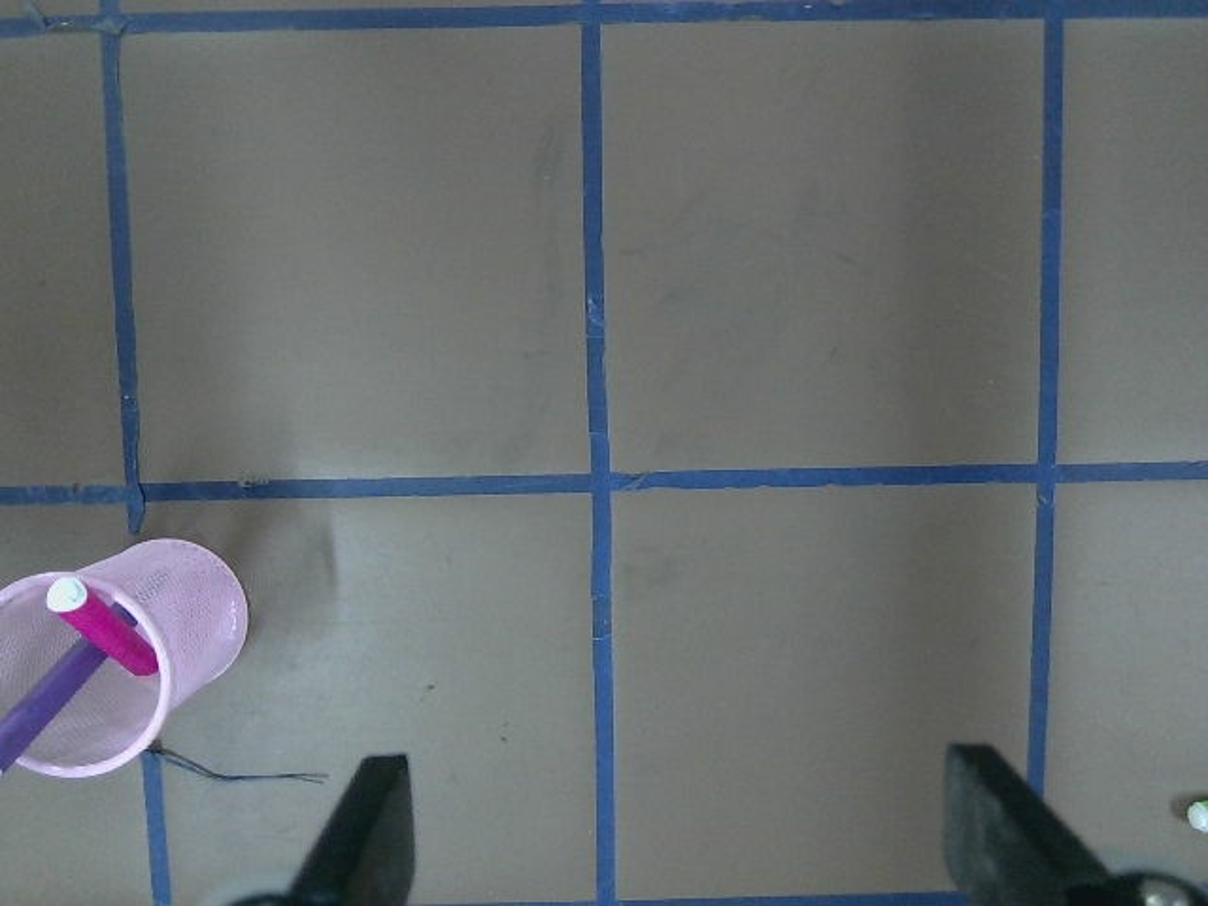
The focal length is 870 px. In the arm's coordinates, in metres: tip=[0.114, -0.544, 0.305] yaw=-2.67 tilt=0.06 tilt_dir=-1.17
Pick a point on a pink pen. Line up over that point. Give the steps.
Pink pen: at (68, 599)
Going straight down, the gripper lands at: (630, 544)
Gap right in the image ≈ -0.232 m
Gap up in the image ≈ -0.004 m
Image right, in the arm's axes = (cos(yaw), sin(yaw)) = (cos(-2.67), sin(-2.67)) = (-0.891, -0.454)
Image up, in the arm's axes = (-sin(yaw), cos(yaw)) = (0.454, -0.891)
Move = gap right · image right + gap up · image up = -0.232 · (-0.891, -0.454) + (-0.004) · (0.454, -0.891) = (0.205, 0.109) m
Target = tip + move = (0.114, -0.544) + (0.205, 0.109) = (0.319, -0.435) m
Length of the move = √(0.205² + 0.109²) = 0.232 m
Lined up before the move (within 0.02 m)? 0.232 ≥ 0.02, so no
